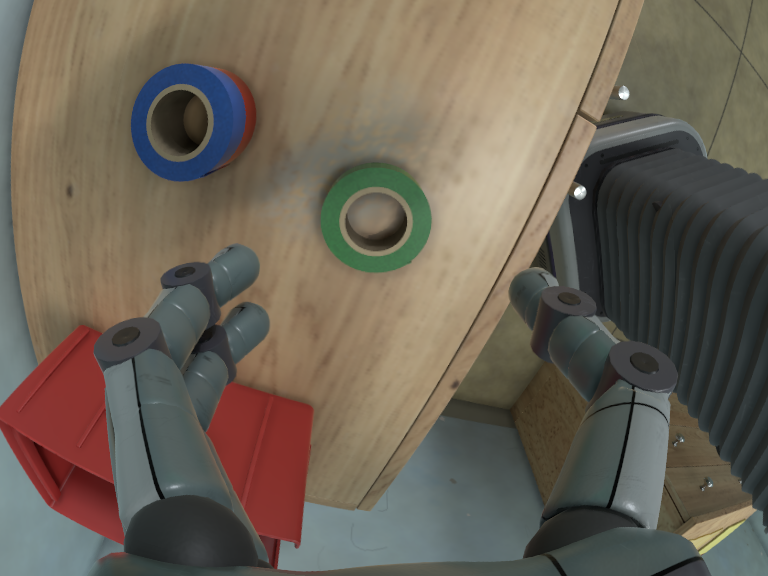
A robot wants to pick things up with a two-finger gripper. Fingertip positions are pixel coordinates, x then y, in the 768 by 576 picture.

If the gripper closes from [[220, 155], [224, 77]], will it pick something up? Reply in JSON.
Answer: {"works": false, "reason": "too_narrow"}

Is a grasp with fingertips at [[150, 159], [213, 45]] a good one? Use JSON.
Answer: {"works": true}

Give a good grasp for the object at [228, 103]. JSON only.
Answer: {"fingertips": [[198, 49], [208, 187]]}

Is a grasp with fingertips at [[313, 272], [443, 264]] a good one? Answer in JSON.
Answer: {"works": false, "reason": "slips"}

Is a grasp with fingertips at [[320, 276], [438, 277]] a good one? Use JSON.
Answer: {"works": false, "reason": "slips"}

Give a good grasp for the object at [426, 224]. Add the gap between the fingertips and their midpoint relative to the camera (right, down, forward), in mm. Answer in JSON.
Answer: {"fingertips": [[307, 218], [446, 214]], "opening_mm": 83, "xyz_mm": [-4, -43, 216]}

